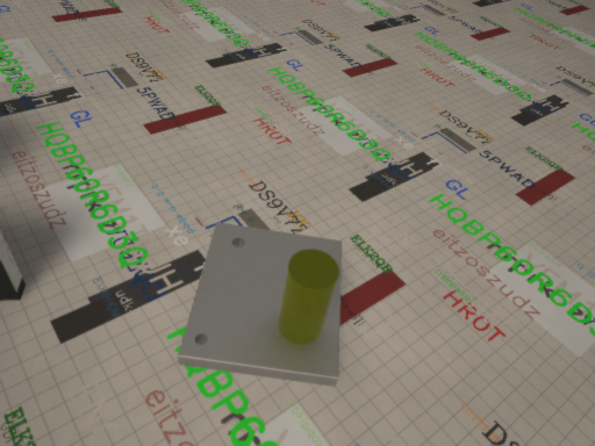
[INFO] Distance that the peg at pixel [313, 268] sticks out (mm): 54 mm
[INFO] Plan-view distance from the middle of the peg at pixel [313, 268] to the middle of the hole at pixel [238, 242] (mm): 74 mm
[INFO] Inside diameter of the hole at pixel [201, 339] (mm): 7 mm
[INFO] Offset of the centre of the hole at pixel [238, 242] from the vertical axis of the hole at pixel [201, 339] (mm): 77 mm
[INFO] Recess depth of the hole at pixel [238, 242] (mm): 7 mm
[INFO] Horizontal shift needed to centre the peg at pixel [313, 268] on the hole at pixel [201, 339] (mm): 58 mm
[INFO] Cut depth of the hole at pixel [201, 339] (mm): 6 mm
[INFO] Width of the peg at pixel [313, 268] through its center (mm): 27 mm
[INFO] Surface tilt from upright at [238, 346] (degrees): 90°
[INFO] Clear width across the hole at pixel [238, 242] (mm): 9 mm
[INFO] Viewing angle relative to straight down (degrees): 45°
